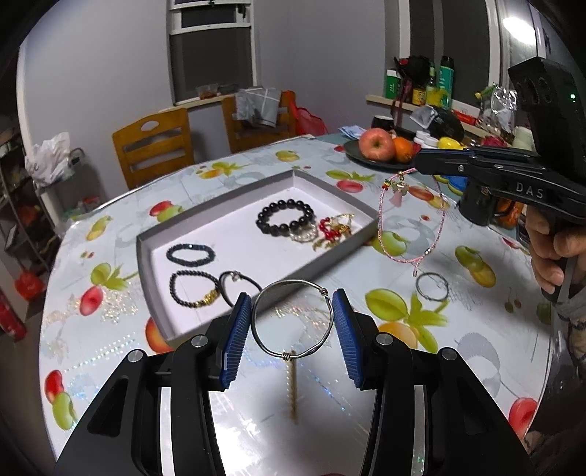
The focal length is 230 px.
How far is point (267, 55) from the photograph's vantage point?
102.9 centimetres

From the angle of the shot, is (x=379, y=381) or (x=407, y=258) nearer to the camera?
(x=379, y=381)

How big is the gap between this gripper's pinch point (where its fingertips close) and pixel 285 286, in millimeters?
95

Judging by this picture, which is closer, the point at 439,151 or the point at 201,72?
the point at 439,151

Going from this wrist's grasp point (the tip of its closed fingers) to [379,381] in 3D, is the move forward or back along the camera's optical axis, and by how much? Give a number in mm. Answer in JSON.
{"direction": "back", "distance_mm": 67}

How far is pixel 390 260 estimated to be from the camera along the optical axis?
272 millimetres

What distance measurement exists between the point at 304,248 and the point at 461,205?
1.085 feet

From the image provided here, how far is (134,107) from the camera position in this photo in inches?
31.43

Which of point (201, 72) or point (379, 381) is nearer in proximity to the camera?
point (379, 381)

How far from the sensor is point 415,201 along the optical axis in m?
0.386

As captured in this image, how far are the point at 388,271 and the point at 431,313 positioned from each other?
0.252 ft

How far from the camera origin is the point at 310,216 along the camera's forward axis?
32.1 cm

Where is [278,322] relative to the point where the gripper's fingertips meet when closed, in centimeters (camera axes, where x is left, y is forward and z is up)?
(1.5, 8.4, -4.5)

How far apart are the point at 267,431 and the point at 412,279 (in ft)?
0.752

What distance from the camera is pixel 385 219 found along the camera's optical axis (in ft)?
1.119

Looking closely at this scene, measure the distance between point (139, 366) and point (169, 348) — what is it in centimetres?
16.0

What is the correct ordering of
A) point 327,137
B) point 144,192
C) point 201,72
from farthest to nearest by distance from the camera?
point 201,72 → point 327,137 → point 144,192

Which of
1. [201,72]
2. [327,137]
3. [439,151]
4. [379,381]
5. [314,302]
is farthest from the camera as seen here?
[201,72]

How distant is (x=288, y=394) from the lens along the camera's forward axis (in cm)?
15.8

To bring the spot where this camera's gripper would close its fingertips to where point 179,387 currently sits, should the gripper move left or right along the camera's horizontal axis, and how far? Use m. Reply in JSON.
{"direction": "left", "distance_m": 0.035}

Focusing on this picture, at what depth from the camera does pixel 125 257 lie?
285mm

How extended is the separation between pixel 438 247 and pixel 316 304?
8.21 inches

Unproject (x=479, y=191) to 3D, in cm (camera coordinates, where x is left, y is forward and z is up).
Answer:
(-33.7, 29.7, 9.1)

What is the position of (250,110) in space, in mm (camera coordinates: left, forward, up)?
(221, 999, 675)

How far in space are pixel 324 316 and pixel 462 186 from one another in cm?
43.8

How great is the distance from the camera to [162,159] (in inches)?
39.44

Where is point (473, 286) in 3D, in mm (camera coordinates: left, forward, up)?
(-241, 226, -60)
